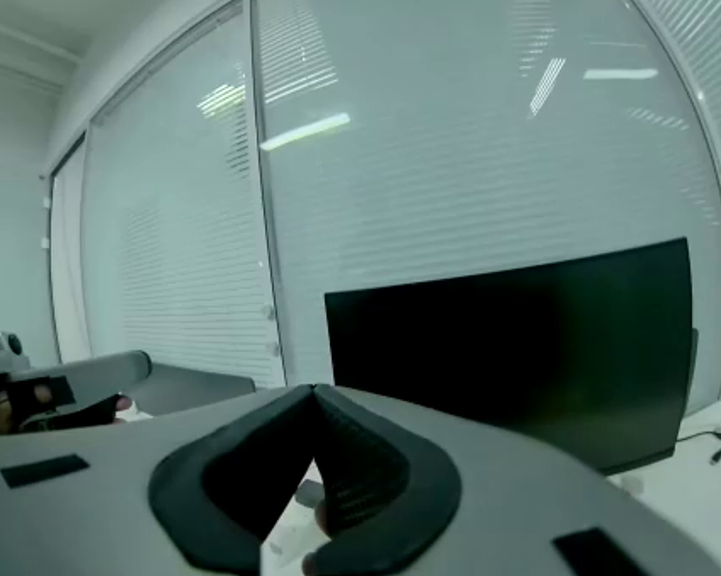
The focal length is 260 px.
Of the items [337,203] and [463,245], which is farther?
[337,203]

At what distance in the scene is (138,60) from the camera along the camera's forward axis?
689 millimetres

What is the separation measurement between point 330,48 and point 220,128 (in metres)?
0.422

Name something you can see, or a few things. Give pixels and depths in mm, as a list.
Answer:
- monitor (533, 355): 349 mm

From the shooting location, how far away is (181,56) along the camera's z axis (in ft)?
2.169

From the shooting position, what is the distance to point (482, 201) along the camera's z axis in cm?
50.8

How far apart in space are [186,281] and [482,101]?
96.8cm

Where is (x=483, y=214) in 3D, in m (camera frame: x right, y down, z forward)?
(0.261, -0.146, 0.511)

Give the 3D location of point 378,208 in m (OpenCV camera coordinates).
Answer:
(0.043, -0.178, 0.561)

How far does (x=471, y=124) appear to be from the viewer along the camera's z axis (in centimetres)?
49.0

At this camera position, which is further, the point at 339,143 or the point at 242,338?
the point at 242,338

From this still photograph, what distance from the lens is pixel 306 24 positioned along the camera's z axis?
53.9cm

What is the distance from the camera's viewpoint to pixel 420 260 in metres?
0.553

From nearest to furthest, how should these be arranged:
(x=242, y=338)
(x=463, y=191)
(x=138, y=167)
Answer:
(x=463, y=191), (x=242, y=338), (x=138, y=167)

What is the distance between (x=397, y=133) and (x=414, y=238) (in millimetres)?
247

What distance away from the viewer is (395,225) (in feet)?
1.828

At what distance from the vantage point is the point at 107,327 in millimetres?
865

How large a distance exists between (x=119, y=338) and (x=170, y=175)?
780 millimetres
